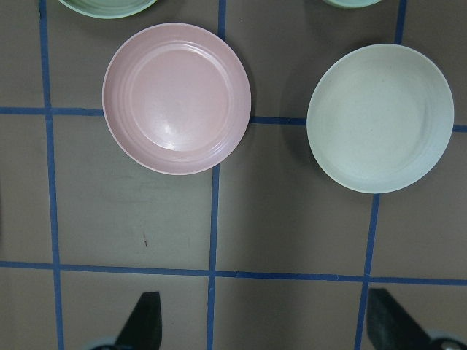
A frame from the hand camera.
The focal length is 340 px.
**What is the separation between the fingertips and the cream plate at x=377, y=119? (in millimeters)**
393 mm

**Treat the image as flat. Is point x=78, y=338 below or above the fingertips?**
below

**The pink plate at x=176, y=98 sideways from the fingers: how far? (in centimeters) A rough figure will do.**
left 10 cm

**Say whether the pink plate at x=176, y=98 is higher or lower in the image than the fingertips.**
higher

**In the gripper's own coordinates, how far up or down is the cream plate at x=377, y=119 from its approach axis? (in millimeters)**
up 101 mm

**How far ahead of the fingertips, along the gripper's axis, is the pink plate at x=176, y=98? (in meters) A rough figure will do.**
0.33 m

